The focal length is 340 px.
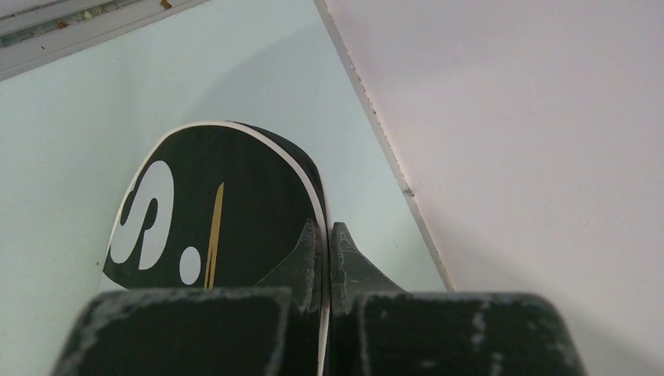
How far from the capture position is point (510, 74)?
1.072ft

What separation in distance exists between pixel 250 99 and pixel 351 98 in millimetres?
141

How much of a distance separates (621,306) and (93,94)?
0.60m

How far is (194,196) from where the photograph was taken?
0.621ft

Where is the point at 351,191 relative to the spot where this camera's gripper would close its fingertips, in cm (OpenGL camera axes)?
(2.4, 1.4, -29.1)

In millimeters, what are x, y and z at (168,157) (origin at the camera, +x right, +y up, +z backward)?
(-102, 19, -206)

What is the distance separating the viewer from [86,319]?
0.03 meters

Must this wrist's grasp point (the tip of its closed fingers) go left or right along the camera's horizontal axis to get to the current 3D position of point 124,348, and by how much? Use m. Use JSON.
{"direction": "left", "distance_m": 0.017}

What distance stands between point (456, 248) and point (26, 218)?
521 millimetres

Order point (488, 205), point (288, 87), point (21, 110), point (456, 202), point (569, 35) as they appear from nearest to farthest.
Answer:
1. point (21, 110)
2. point (569, 35)
3. point (288, 87)
4. point (488, 205)
5. point (456, 202)

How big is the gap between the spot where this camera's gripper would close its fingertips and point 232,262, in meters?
0.06

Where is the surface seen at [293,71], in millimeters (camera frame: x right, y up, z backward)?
(-47, 134, -384)

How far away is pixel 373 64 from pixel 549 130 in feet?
0.70

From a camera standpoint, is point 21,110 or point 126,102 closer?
point 21,110

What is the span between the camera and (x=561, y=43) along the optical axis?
0.28 metres

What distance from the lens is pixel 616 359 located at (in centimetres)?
46.4

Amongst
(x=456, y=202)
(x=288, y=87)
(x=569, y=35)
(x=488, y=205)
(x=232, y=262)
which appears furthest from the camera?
(x=456, y=202)

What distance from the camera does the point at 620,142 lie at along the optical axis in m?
0.30

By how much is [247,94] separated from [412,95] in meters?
0.20

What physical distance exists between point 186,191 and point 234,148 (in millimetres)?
49

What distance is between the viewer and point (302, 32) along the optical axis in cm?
39.1

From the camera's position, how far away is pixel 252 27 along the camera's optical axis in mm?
352

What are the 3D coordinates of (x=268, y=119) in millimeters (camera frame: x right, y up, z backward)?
(-72, 75, -365)

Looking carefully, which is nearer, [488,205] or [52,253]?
[52,253]

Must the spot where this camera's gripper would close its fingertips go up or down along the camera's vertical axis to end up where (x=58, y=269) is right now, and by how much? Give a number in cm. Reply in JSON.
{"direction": "down", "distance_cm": 4.4}

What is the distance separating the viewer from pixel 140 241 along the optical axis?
0.765ft
